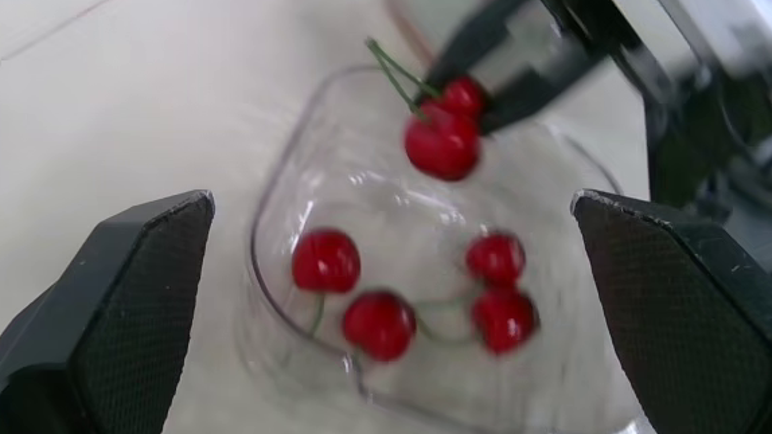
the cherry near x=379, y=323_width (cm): 3.1
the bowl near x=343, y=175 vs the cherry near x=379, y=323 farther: bowl
